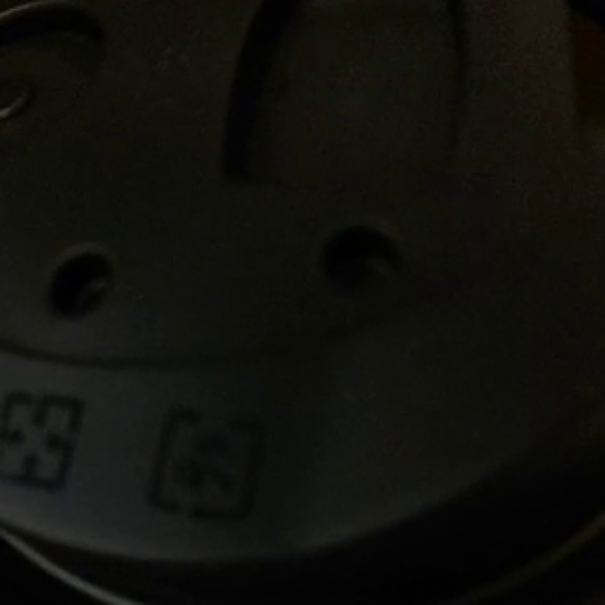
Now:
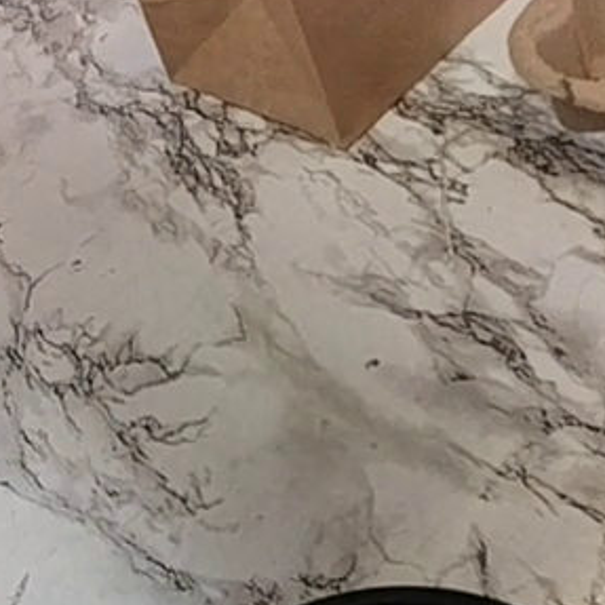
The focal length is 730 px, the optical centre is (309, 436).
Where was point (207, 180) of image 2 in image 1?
out of view
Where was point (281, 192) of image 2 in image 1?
out of view
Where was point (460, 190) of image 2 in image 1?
out of view
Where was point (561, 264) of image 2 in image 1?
out of view
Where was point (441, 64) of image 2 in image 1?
out of view
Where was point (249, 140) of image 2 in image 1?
out of view
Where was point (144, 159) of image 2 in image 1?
out of view
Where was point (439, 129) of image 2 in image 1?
out of view
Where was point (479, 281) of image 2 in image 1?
out of view
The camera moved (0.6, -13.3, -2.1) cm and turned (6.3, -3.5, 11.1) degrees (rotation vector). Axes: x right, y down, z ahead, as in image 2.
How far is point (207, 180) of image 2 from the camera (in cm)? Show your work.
Match in image 1: out of view, so can't triangulate
Estimated depth ≈ 31.1 cm
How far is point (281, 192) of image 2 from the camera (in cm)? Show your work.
Match in image 1: out of view, so can't triangulate
Estimated depth ≈ 29.9 cm
